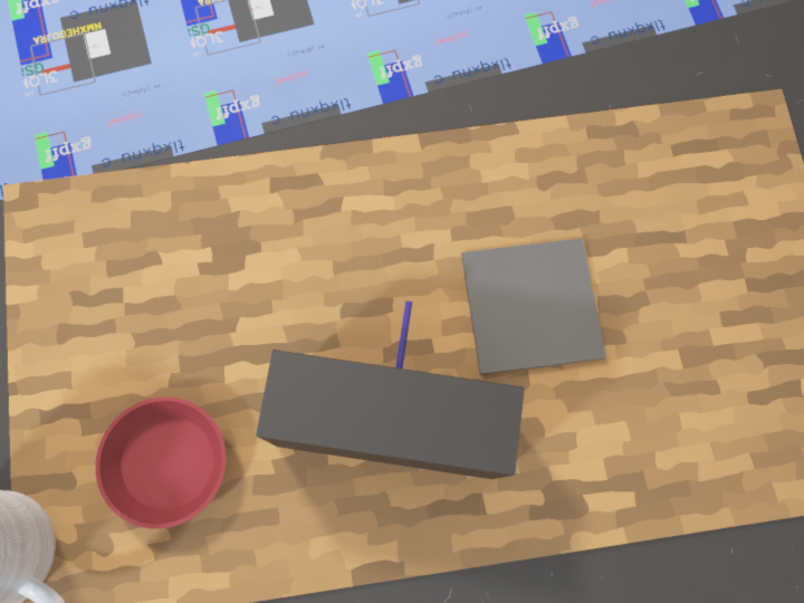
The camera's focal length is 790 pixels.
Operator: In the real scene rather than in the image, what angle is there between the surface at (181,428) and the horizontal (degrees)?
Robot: 0
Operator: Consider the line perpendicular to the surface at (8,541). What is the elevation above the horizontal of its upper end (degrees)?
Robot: 0
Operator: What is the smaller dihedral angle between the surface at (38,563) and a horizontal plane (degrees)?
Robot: 90
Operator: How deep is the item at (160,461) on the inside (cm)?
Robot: 1.4
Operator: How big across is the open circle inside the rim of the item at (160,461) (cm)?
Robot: 7.0
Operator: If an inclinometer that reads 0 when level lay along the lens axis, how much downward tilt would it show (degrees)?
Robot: 76
